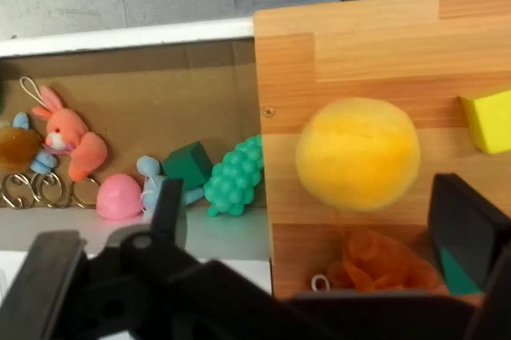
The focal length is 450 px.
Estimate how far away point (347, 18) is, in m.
0.27
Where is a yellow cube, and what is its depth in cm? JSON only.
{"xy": [503, 113], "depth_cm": 22.9}
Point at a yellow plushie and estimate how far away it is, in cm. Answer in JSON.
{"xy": [358, 147], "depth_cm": 22.6}
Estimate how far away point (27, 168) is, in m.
0.43
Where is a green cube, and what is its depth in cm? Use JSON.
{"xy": [188, 164], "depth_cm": 39.0}
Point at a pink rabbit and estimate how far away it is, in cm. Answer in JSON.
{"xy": [70, 139], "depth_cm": 39.7}
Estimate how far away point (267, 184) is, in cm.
30.0
